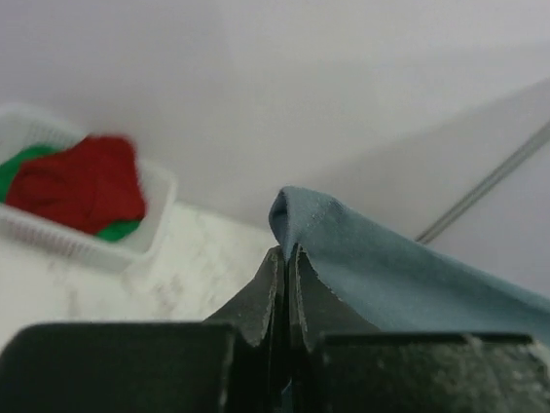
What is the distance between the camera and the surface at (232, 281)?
Looks like 82.6 centimeters.
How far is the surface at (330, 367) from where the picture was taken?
About 3.3 centimeters from the camera.
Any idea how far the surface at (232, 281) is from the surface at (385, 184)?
I'd say 47.7 centimeters.
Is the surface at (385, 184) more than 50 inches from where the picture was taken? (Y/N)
N
